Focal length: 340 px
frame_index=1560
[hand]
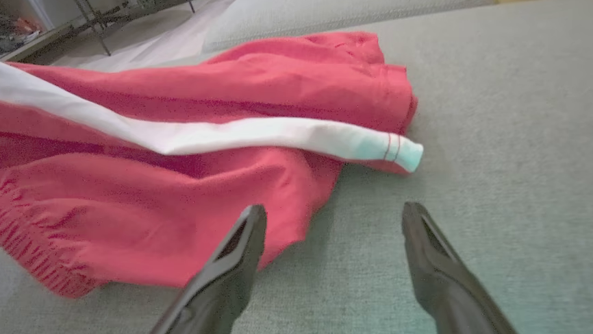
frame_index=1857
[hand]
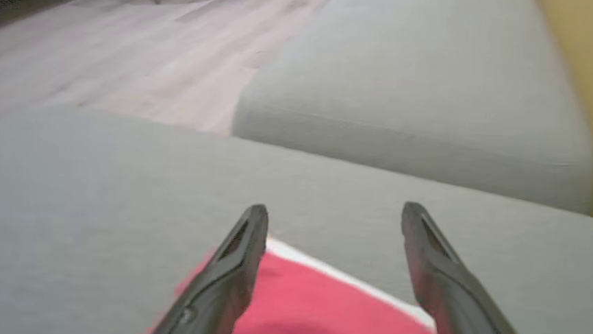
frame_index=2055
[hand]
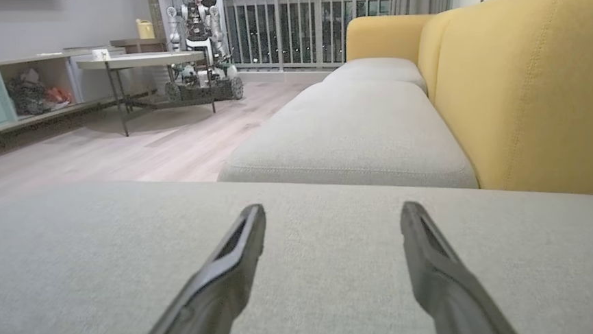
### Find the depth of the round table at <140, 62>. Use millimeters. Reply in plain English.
The round table at <140, 62> has a depth from the camera of 2259 millimetres.

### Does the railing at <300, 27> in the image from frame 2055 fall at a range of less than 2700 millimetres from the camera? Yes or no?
no

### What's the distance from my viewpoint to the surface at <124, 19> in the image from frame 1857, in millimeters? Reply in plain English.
The distance between the camera and the surface at <124, 19> in the image from frame 1857 comes out to 1847 millimetres.

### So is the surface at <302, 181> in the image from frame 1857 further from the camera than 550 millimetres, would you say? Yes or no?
no

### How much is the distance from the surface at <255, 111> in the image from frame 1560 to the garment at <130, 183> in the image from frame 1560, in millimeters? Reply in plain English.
As the crow flies, the surface at <255, 111> in the image from frame 1560 to the garment at <130, 183> in the image from frame 1560 is 76 millimetres.

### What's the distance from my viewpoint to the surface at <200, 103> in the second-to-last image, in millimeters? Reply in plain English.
The scene depth at the surface at <200, 103> in the second-to-last image is 1210 millimetres.

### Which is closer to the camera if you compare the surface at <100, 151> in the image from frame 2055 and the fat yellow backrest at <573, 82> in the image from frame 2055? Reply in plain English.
Of the surface at <100, 151> in the image from frame 2055 and the fat yellow backrest at <573, 82> in the image from frame 2055, the lower depth value goes to the fat yellow backrest at <573, 82> in the image from frame 2055.

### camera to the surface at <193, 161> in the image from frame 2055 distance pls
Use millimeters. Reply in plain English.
The surface at <193, 161> in the image from frame 2055 appears at a camera distance of 1796 millimetres.

